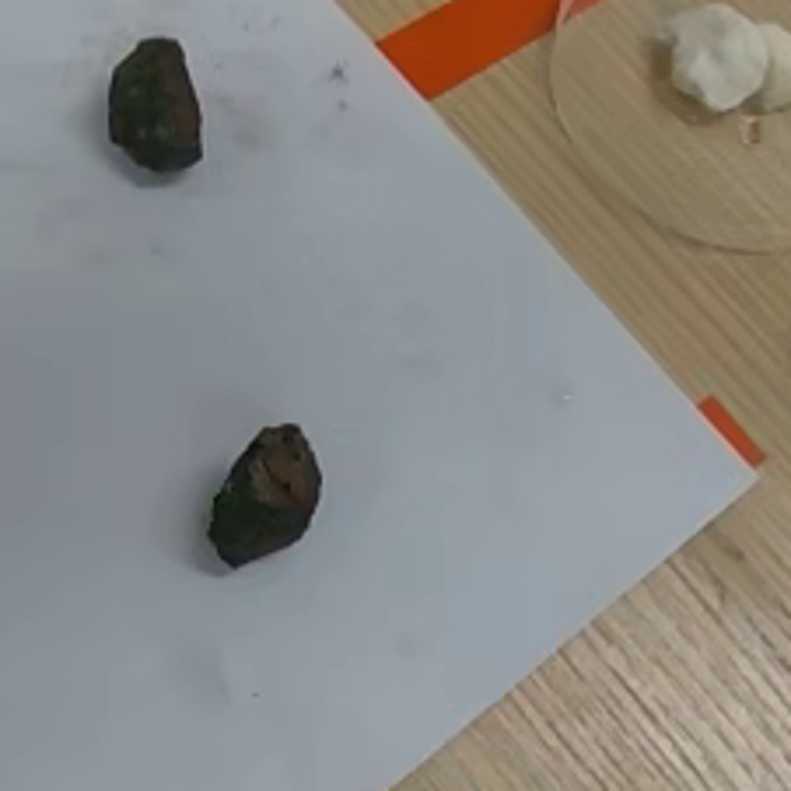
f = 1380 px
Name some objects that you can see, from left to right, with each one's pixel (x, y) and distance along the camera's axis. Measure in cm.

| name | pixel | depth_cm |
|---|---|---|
| dark brown rock | [155, 117] | 29.1 |
| dark brown rock | [271, 498] | 26.3 |
| white chunk | [719, 57] | 33.3 |

